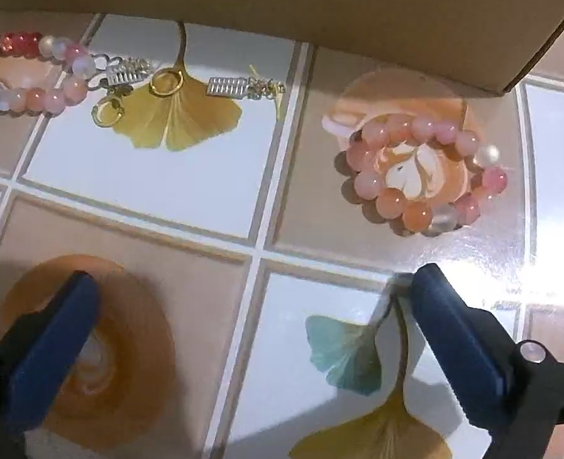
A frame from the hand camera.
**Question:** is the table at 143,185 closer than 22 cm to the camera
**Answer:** yes

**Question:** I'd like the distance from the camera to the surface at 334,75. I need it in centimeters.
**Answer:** 13.9 cm

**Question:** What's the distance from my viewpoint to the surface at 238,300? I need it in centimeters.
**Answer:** 11.7 cm

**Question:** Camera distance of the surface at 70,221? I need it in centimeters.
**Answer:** 12.0 cm

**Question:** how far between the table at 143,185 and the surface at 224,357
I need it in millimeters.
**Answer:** 63 mm

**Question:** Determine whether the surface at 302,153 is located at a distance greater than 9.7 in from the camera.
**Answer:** no

